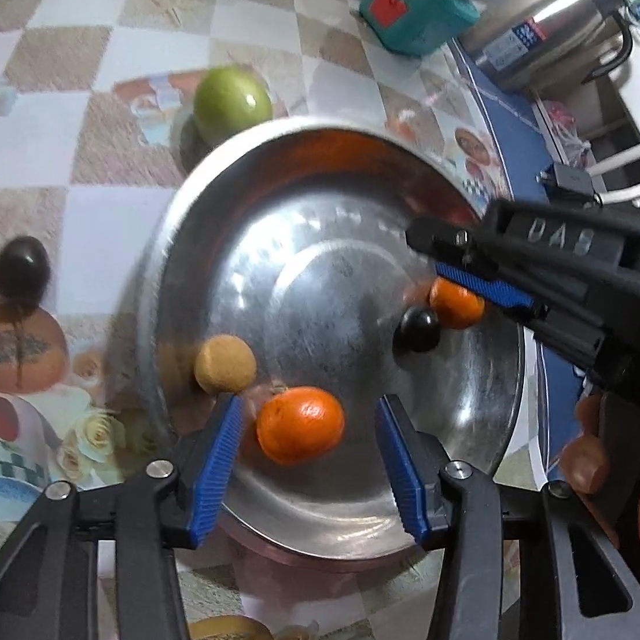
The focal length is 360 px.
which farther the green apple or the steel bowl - the steel bowl
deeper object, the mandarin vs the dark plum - the dark plum
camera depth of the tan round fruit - 13.8 centimetres
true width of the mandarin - 3.9 centimetres
